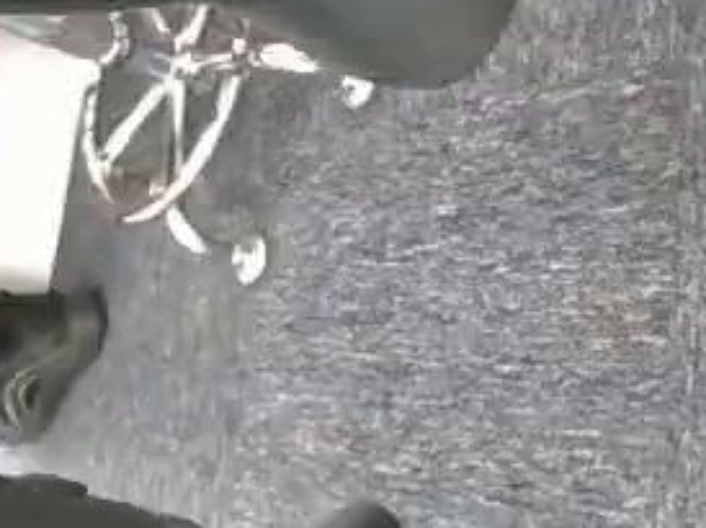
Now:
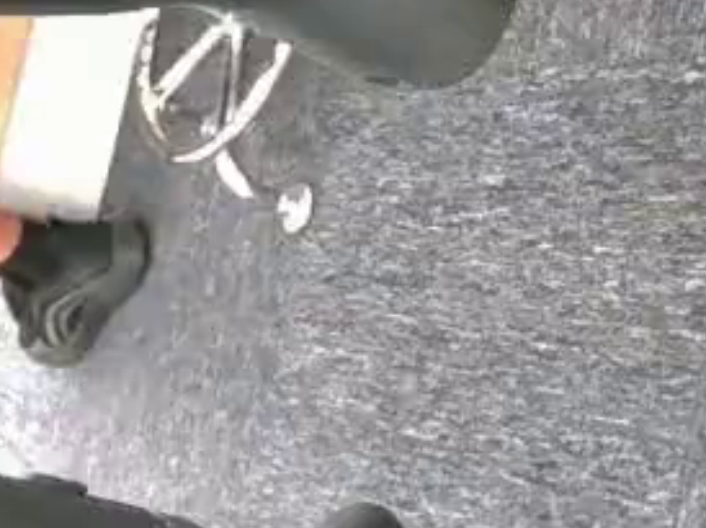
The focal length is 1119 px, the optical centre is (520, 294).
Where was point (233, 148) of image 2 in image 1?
[183, 205]
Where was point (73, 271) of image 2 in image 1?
[29, 345]
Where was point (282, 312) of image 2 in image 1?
[243, 364]
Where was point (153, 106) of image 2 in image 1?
[99, 170]
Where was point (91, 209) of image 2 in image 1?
[42, 283]
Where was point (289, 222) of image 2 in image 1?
[245, 274]
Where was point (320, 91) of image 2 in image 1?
[265, 142]
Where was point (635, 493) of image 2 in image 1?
[610, 502]
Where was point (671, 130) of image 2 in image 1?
[615, 143]
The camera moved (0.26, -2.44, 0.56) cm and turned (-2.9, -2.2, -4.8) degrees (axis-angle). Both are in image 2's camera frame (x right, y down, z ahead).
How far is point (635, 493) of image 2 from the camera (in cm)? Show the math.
Same point in image 1: (610, 502)
Lens distortion: small
Without the rotation = (610, 502) rotated by (2.9, 2.2, 4.8) degrees = (637, 453)
Disparity in y = 453 - 493 = -40 px
Pixels from centre = 453 - 294 = 159 px
Depth = (focal length * move down - pixels from centre * move ahead) / disparity = (1119 * (-2.44) - 159 * 0.56) / (-40) = (-2730.36 - 89.04) / (-40) = -2819.4 / (-40) = 70.5 cm
